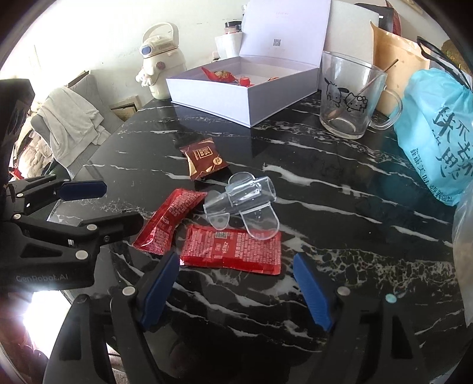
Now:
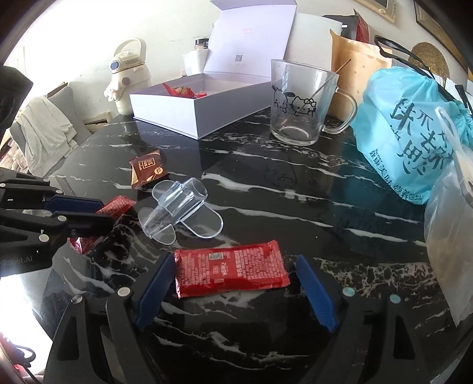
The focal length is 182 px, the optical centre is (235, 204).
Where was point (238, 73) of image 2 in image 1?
[277, 57]
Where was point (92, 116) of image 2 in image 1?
[118, 101]
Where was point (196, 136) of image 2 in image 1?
[248, 124]
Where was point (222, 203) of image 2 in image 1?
[287, 197]
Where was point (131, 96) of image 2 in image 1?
[168, 80]
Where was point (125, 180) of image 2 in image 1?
[179, 169]
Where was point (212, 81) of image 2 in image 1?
[249, 65]
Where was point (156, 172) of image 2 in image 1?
[215, 162]
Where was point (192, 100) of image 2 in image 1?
[245, 88]
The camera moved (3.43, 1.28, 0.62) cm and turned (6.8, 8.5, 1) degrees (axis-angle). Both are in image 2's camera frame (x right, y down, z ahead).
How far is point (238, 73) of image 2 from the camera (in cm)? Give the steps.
Match in image 1: (277, 57)
Lens distortion: too large to triangulate
Depth: about 34.4 cm
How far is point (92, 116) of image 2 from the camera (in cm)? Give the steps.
Match in image 1: (118, 101)
Lens distortion: too large to triangulate
Depth: about 73.6 cm
